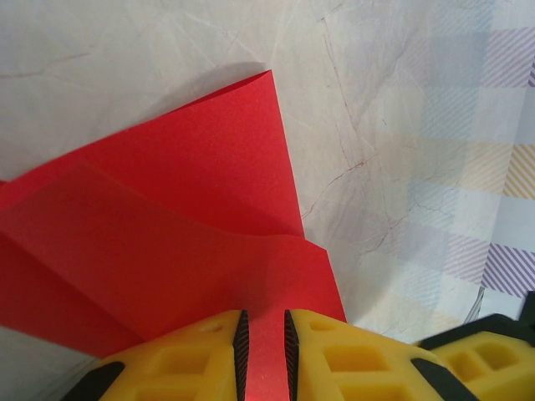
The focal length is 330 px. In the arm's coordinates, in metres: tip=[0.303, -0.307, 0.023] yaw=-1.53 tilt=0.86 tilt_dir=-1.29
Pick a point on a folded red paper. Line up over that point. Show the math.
Folded red paper: at (185, 210)
Where the gripper would land: (253, 319)
Error right in the image ≈ -0.019 m
Error up in the image ≈ 0.038 m
Image right, in the arm's axes = (cos(yaw), sin(yaw)) = (cos(-1.53), sin(-1.53)) = (0.041, -0.999)
Image up, in the arm's axes = (-sin(yaw), cos(yaw)) = (0.999, 0.041)
Move = error right * image right + error up * image up = -0.019 * (0.041, -0.999) + 0.038 * (0.999, 0.041) = (0.037, 0.021) m
Target = tip + move = (0.303, -0.307) + (0.037, 0.021) = (0.340, -0.286) m
Length of the move = sqrt(0.037^2 + 0.021^2) = 0.043 m
Lined up to begin with (within 0.02 m)? 0.043 >= 0.02, so no
